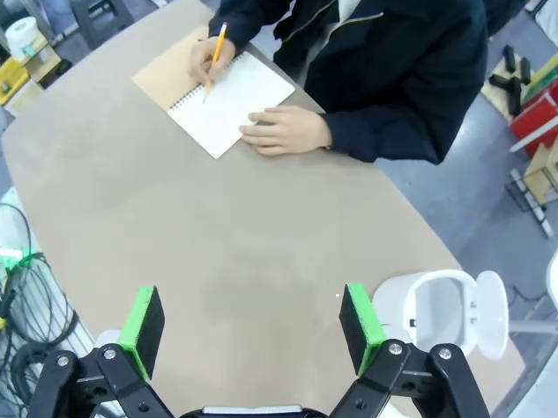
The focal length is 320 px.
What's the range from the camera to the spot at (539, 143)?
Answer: 58.4 in
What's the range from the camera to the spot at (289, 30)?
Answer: 25.8 in
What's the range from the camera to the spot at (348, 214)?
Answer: 21.5 in
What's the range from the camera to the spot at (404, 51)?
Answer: 17.8 in
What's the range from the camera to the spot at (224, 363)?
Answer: 18.8 in
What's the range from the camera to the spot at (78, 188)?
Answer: 21.0 in
